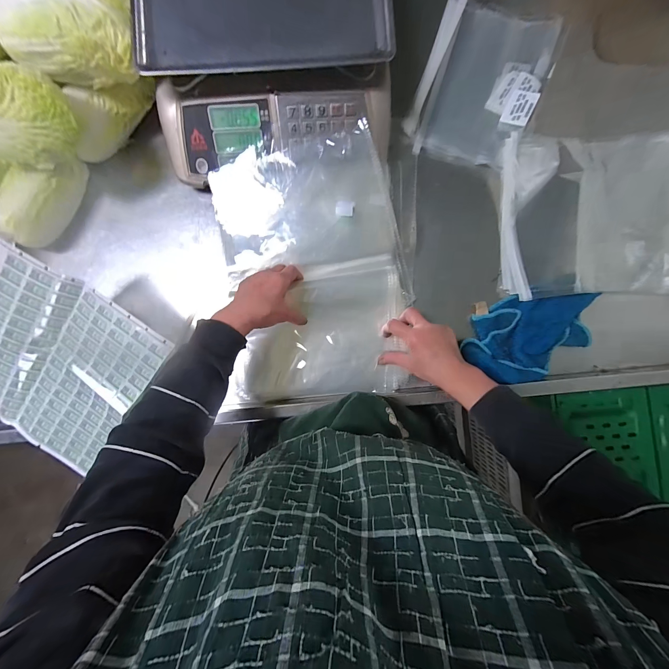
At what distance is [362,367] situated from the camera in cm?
46.3

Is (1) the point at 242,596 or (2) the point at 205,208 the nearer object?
(1) the point at 242,596

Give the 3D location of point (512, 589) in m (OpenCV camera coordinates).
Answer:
(0.095, 0.135, 0.151)

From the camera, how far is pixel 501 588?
0.153m

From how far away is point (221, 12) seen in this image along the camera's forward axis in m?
0.380

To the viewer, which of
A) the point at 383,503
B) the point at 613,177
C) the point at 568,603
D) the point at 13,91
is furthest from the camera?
the point at 613,177

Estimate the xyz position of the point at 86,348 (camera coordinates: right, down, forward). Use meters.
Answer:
(-0.349, 0.019, 0.400)

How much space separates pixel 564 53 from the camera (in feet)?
1.678

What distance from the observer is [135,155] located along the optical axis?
490mm

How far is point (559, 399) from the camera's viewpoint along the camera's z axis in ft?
2.008

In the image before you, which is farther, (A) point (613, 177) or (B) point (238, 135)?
(A) point (613, 177)

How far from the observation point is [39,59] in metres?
0.361

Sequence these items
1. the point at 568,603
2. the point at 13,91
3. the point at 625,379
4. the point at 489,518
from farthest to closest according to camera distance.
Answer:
the point at 625,379, the point at 13,91, the point at 489,518, the point at 568,603

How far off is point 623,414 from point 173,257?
94.8cm

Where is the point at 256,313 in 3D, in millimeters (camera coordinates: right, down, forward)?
(-98, -26, 357)

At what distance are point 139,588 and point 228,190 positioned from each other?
0.467 m

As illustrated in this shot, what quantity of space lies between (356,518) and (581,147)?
0.662 meters

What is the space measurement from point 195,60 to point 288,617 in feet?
1.904

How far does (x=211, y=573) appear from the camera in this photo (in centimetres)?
16.7

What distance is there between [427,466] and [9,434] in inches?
24.18

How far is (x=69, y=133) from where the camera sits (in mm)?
372

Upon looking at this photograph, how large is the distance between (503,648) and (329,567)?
0.089 metres

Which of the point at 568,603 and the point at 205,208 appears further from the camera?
the point at 205,208
